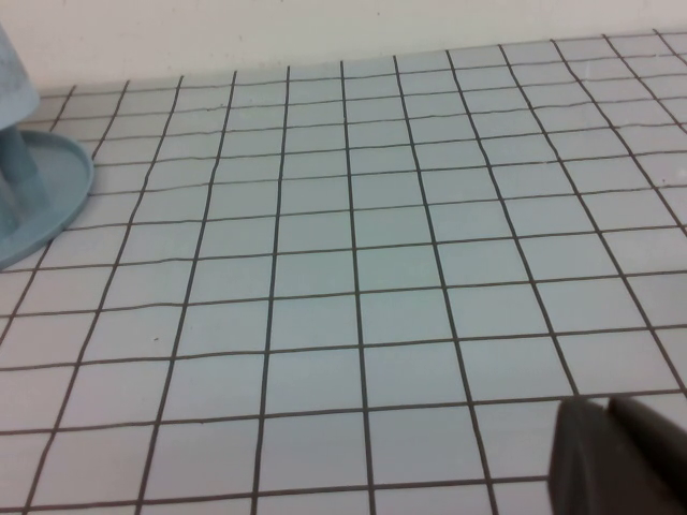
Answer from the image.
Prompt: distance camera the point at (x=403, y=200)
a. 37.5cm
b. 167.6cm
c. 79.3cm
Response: a

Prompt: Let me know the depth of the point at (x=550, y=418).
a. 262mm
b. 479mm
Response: a

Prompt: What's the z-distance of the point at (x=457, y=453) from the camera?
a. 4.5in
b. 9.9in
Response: b

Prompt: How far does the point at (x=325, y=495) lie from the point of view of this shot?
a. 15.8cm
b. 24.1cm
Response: b

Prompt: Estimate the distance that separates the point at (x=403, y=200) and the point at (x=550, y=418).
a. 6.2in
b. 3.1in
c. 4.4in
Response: a

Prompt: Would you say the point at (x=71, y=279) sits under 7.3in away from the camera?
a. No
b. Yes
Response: a

